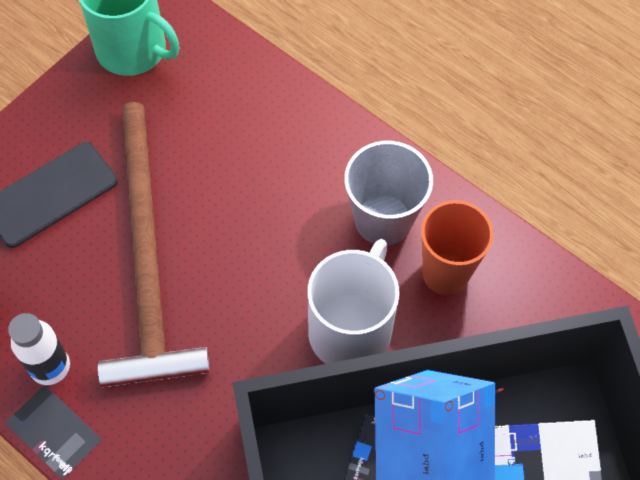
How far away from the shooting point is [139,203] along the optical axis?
1170mm

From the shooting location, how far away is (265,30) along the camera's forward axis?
2272 millimetres

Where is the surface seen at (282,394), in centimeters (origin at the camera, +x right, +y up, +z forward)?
(-3.5, -14.5, 100.7)

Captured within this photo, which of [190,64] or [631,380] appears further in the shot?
[190,64]

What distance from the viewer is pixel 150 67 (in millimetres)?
1274

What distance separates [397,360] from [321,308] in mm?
167

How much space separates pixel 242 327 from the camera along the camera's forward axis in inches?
44.68

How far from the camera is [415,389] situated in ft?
2.83

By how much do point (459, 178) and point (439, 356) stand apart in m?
0.28

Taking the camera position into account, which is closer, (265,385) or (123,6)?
(265,385)

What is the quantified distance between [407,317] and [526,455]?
0.24 m

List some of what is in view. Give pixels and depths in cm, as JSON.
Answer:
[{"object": "card", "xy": [53, 431], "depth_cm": 108.4}, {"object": "mug", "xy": [128, 34], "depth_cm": 120.4}]

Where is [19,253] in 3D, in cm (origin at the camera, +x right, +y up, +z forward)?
(-32.7, -1.5, 117.1)

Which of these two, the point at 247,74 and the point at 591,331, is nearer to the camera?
the point at 591,331

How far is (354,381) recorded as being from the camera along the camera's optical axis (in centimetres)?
101.6

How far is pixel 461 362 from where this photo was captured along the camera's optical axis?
40.62 inches

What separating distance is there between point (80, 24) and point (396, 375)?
1.50m

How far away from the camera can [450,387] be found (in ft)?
2.84
